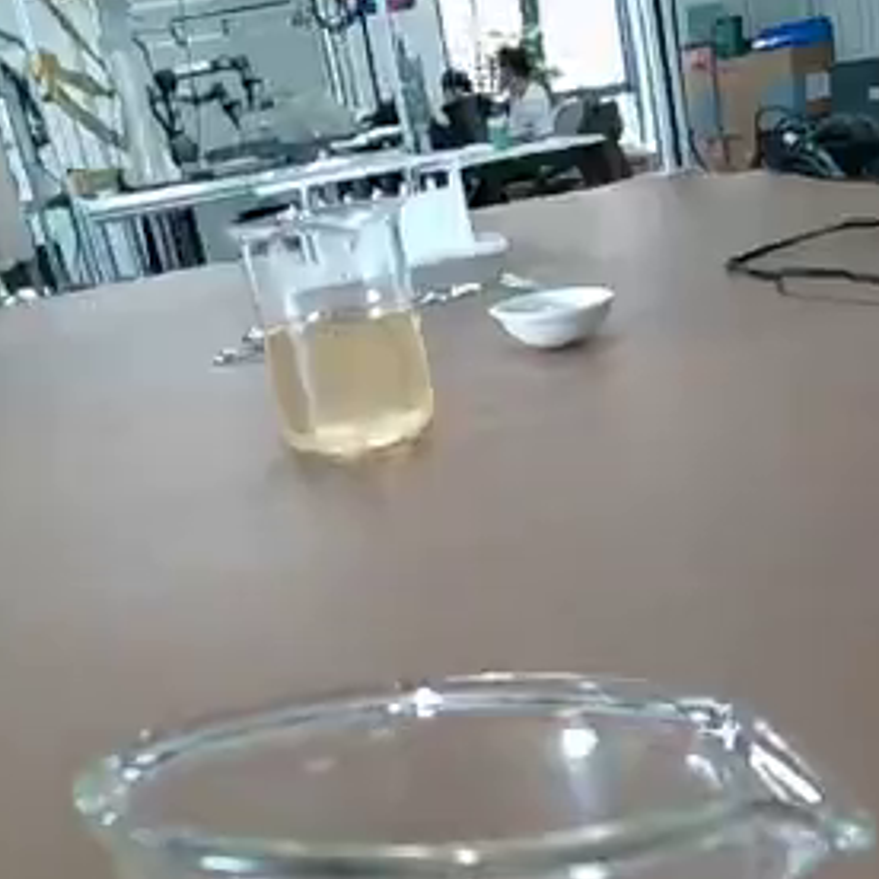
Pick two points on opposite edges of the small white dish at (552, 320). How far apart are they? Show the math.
Real span ≈ 5.7 cm
Opposite edges: (502, 324), (607, 313)
Apparent span = √((607 - 502)² + (324 - 313)²) = 106 px
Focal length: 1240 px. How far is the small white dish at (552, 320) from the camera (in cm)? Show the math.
Distance from the camera = focal length · real span / apparent span = 1240 · 5.7 / 106 = 66.7 cm
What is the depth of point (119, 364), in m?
0.928
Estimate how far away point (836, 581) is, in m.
0.331
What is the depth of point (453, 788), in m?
0.176
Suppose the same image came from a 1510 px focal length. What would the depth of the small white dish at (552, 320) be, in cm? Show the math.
Distance from the camera = focal length · real span / apparent span = 1510 · 5.7 / 106 = 81.2 cm
